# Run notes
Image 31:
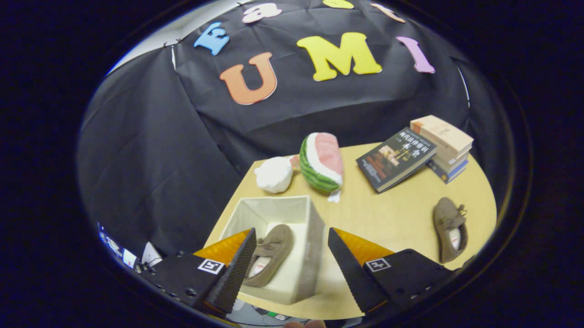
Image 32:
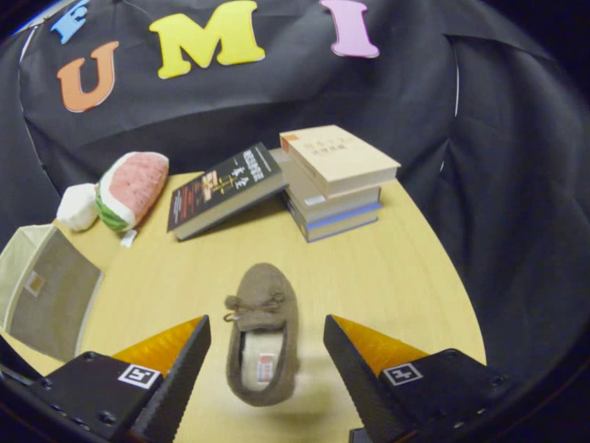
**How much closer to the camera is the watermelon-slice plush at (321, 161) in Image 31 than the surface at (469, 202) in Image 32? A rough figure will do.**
24 cm

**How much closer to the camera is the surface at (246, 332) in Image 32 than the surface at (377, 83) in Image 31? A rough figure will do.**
24 cm

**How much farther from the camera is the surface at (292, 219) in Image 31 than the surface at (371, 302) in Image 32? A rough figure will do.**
7 cm

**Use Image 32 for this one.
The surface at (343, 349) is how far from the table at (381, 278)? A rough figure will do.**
27 cm

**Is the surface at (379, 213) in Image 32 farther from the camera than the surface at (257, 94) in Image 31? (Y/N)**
N

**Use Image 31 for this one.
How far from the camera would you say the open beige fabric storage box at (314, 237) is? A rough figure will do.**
26 cm

